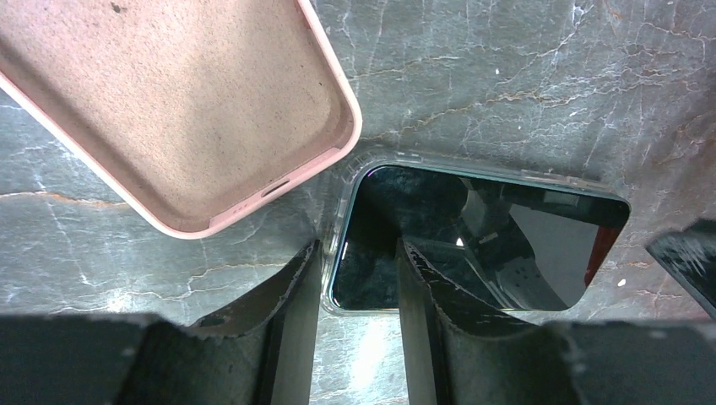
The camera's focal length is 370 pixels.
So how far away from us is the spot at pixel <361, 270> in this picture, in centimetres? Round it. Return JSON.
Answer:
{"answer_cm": 15}
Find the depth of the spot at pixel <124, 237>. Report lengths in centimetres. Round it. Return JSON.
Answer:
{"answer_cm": 12}
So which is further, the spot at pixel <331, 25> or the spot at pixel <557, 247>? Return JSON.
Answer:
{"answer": "spot at pixel <557, 247>"}
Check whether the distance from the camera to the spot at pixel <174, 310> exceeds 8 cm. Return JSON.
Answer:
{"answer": true}
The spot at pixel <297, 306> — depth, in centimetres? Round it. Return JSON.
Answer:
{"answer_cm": 9}
